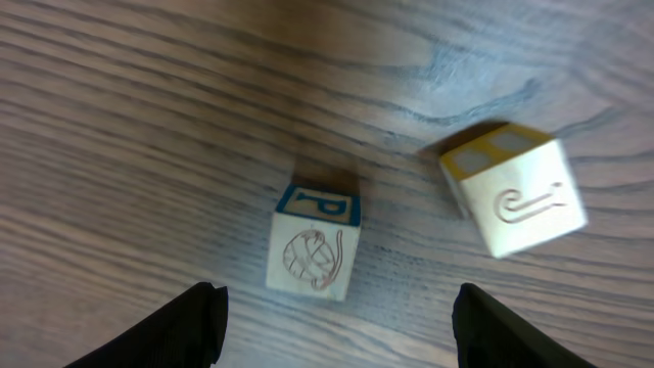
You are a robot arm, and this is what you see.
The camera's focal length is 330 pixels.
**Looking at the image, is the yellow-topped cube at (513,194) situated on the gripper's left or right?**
Right, as far as I can tell.

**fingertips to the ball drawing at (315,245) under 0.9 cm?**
no

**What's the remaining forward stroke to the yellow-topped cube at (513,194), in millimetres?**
Close to 17 mm.

